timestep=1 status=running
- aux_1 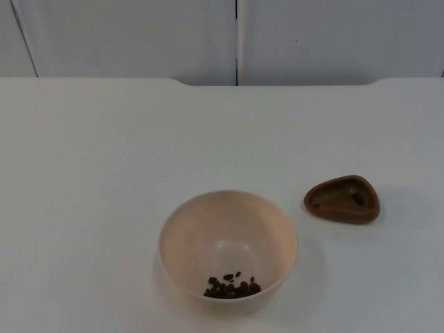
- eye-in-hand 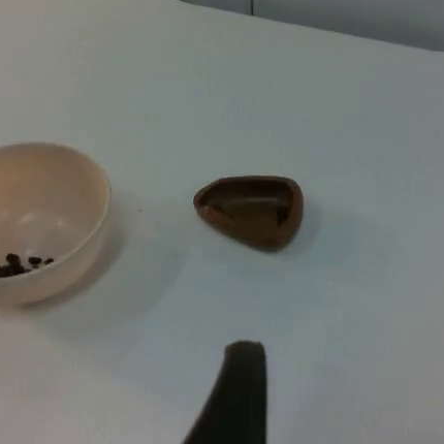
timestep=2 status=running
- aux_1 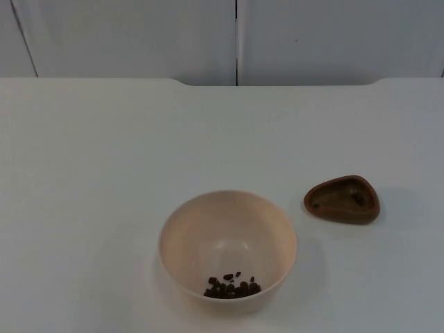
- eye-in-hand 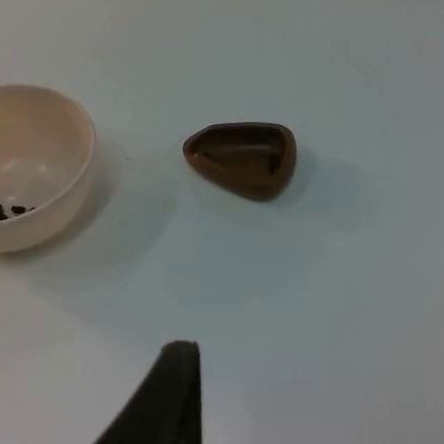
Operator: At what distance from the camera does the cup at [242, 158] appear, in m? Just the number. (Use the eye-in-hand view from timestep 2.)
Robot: 0.525
